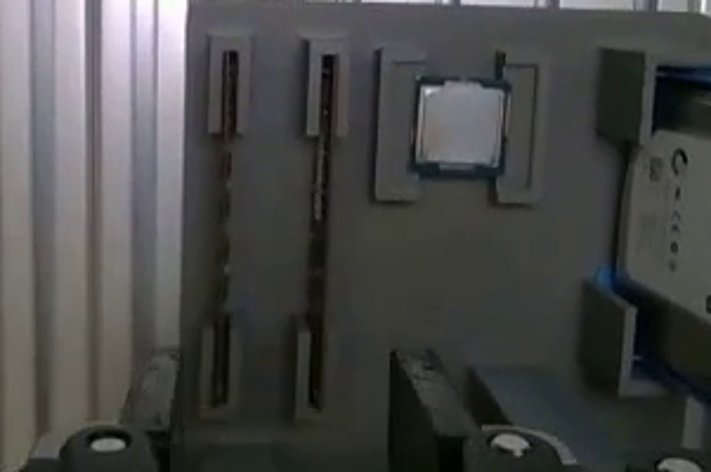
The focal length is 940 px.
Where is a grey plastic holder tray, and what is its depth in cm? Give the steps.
Pixel: (466, 270)
Edges: (185, 221), (612, 233)
Span in pixels = √((612 − 185)² + (233 − 221)²) = 427 px
Real span ≈ 16.9 cm
Distance from the camera = focal length × real span / span in pixels = 940 × 16.9 / 427 = 37.2 cm
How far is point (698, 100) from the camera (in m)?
0.313
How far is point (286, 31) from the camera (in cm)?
35.9
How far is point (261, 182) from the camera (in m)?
0.366
